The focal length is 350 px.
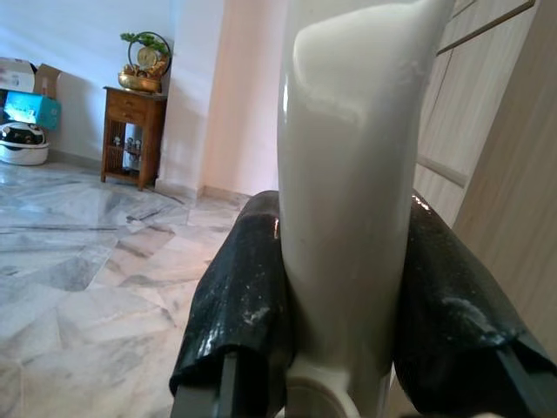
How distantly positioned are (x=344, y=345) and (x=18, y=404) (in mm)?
1060

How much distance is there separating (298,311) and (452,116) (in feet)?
3.136

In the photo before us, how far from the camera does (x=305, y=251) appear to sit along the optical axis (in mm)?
57

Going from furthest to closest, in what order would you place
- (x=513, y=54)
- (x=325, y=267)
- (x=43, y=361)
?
1. (x=43, y=361)
2. (x=513, y=54)
3. (x=325, y=267)

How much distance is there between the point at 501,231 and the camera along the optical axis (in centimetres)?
62.4

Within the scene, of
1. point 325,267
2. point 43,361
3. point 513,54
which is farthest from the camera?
point 43,361

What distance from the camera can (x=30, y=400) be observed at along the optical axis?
2.700 feet

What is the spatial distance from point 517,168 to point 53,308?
130.2cm

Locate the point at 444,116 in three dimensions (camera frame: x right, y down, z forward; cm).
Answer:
(43.6, -23.6, 92.9)

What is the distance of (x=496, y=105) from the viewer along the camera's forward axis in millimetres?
694

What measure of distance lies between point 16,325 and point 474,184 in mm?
1255

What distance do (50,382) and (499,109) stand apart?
1190 mm

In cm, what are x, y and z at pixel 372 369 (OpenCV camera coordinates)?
(1.6, 2.9, 6.3)

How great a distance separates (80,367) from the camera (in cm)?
92.7

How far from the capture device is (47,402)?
2.701 ft

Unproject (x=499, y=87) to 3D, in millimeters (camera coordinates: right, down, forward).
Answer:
(438, -235, 698)

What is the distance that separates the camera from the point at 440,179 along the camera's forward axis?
859mm

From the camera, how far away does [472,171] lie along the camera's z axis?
0.696 metres

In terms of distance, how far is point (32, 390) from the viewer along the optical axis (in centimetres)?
84.4

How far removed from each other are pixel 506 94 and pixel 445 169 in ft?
0.744

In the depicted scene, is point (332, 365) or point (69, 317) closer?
point (332, 365)

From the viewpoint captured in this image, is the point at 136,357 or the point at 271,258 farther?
the point at 136,357

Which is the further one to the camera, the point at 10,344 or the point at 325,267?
the point at 10,344
